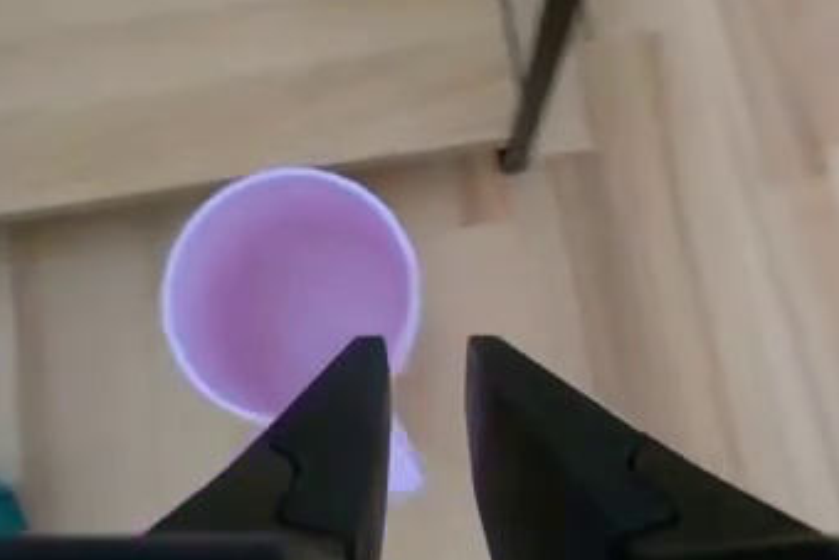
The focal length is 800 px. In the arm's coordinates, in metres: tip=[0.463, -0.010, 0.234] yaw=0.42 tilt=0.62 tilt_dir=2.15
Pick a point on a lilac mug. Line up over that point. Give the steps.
Lilac mug: at (289, 294)
Where the gripper would land: (451, 415)
Error right in the image: about -0.069 m
Error up in the image: about 0.053 m
Image right, in the arm's axes = (cos(yaw), sin(yaw)) = (cos(0.42), sin(0.42)) = (0.913, 0.408)
Image up, in the arm's axes = (-sin(yaw), cos(yaw)) = (-0.408, 0.913)
Move = error right * image right + error up * image up = -0.069 * (0.913, 0.408) + 0.053 * (-0.408, 0.913) = (-0.085, 0.020) m
New position = tip + move = (0.463, -0.010) + (-0.085, 0.020) = (0.378, 0.010) m
Length of the move = sqrt((-0.085)^2 + 0.020^2) = 0.087 m
Lined up to begin with (within 0.02 m)? 0.087 >= 0.02, so no
